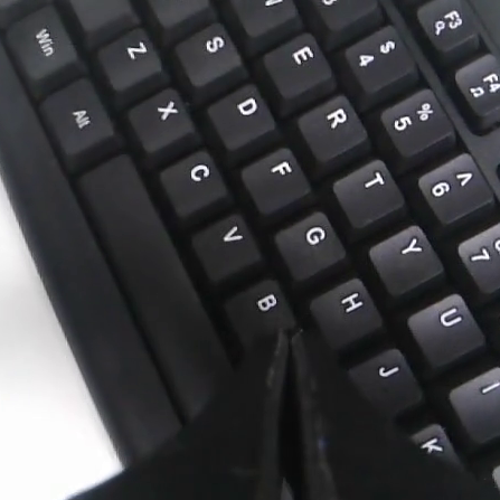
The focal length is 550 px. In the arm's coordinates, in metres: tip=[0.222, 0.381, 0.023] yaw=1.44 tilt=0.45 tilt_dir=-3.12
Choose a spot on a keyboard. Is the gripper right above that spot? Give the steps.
Keyboard: pixel (384, 176)
Where the gripper would land: (291, 389)
Gap right in the picture ≈ 0.022 m
Gap up in the picture ≈ 0.053 m
Picture right, in the arm's axes = (cos(yaw), sin(yaw)) = (cos(1.44), sin(1.44)) = (0.130, 0.991)
Picture up, in the arm's axes = (-sin(yaw), cos(yaw)) = (-0.991, 0.130)
Move = gap right * picture right + gap up * picture up = 0.022 * (0.130, 0.991) + 0.053 * (-0.991, 0.130) = (-0.050, 0.029) m
New position = tip + move = (0.222, 0.381) + (-0.050, 0.029) = (0.172, 0.410) m
Length of the move = sqrt((-0.050)^2 + 0.029^2) = 0.058 m
Lined up (within 0.02 m)? 0.058 >= 0.02, so no
